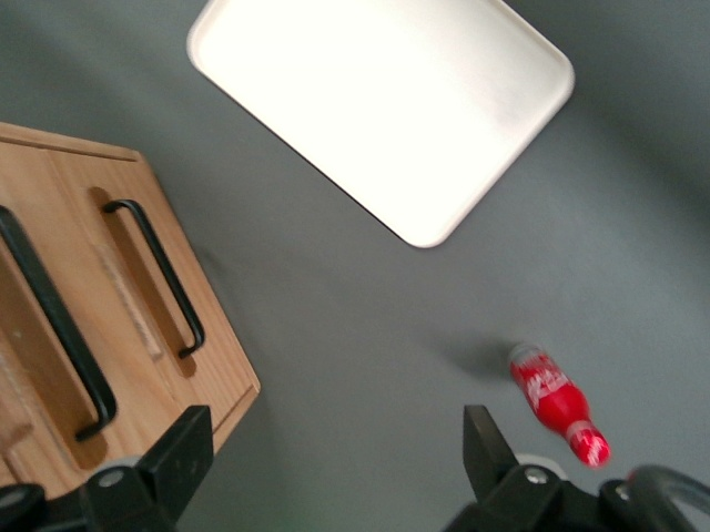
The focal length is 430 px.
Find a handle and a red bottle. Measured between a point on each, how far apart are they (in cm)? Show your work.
Handle: pixel (62, 324), depth ≈ 27.5 cm
Red bottle: pixel (558, 403), depth ≈ 41.5 cm
Offset across the image ≈ 39.9 cm
Depth offset = 41.5 - 27.5 = 14.0 cm
Total distance = √(offset across the image² + depth offset²) = √(39.9² + 14.0²) = 42.3 cm
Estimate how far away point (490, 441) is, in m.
0.113
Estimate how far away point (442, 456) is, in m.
0.571
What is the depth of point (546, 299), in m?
0.524
